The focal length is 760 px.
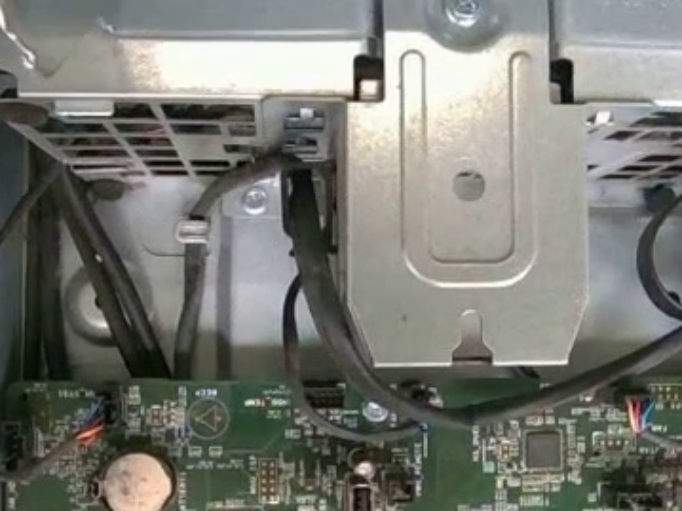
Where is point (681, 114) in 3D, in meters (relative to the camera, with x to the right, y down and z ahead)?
(0.073, -0.030, 0.167)

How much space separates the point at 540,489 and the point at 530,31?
5.53 inches

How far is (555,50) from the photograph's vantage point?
15.8cm

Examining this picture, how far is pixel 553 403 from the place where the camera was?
0.224 m

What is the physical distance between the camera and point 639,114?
165mm

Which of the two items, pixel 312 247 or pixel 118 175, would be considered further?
pixel 118 175

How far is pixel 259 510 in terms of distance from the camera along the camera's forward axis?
22.1cm

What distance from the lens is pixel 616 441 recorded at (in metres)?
0.233

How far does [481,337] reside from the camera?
14.9 cm

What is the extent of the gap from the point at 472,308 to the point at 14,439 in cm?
14.1

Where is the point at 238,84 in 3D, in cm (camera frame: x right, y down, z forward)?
(-2.0, -3.4, 15.1)

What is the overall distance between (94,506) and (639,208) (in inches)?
7.85

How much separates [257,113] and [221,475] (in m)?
0.114

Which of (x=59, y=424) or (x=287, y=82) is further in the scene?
(x=59, y=424)

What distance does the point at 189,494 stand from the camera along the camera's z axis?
0.220 m

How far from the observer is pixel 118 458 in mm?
213

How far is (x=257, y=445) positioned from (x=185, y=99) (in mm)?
113

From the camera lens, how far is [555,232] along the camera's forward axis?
152mm

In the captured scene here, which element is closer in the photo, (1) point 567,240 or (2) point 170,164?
(1) point 567,240

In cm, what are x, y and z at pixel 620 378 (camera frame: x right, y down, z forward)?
(8.2, 3.7, 22.4)

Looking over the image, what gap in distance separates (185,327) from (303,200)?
0.088 m
